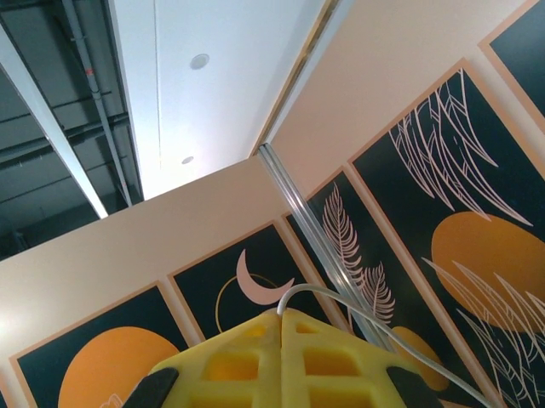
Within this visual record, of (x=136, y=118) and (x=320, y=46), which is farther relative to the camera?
(x=320, y=46)

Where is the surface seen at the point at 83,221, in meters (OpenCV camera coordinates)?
(-2.543, 0.188, 4.510)

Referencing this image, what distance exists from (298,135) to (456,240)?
0.449 meters

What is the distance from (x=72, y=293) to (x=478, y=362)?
88.3cm

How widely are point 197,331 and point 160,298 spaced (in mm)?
122

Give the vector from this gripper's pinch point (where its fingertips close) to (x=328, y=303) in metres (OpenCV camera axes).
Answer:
(0.154, 0.234, 0.842)

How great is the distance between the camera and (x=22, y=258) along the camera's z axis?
0.743 meters

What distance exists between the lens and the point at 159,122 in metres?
2.601

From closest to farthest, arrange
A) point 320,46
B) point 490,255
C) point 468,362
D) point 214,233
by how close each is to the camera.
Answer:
point 490,255 < point 468,362 < point 214,233 < point 320,46

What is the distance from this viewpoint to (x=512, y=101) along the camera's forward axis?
433 millimetres

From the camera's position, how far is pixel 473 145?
1.640 feet

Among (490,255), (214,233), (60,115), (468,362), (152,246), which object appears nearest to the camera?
(490,255)

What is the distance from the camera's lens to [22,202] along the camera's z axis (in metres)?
3.800

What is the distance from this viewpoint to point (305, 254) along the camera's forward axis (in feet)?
3.155

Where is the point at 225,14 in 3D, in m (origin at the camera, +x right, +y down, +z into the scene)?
(-0.278, -1.147, 1.975)

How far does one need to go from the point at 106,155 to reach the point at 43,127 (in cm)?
219.4

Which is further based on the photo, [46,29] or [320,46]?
[320,46]

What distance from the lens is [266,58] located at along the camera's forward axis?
103.26 inches

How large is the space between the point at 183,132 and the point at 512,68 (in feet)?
9.096

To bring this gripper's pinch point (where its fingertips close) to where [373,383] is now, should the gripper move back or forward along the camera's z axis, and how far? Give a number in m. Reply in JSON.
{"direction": "back", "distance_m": 0.035}

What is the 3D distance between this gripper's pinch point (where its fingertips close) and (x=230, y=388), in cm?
3.6

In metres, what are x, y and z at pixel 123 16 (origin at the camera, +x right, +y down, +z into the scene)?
(-0.728, -0.938, 1.633)

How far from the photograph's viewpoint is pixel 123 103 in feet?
8.399

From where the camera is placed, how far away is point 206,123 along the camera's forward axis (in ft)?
9.872

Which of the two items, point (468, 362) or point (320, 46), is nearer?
point (468, 362)

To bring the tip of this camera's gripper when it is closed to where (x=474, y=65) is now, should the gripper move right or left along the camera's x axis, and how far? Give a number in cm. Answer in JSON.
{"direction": "right", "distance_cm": 27.2}

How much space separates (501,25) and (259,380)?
0.517 meters
